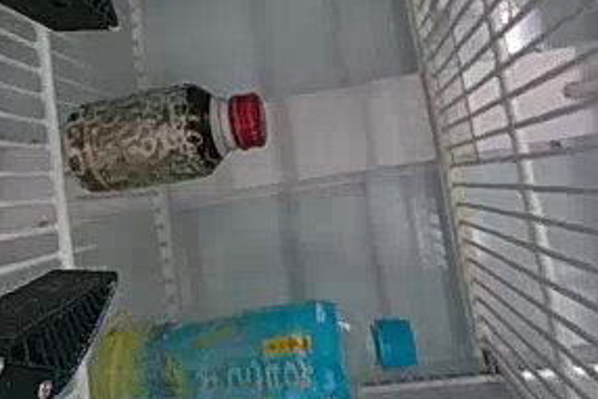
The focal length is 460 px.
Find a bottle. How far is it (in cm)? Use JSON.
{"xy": [145, 141], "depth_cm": 28.7}
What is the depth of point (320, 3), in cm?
46.5
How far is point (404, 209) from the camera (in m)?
0.441
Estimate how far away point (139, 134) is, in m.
0.287
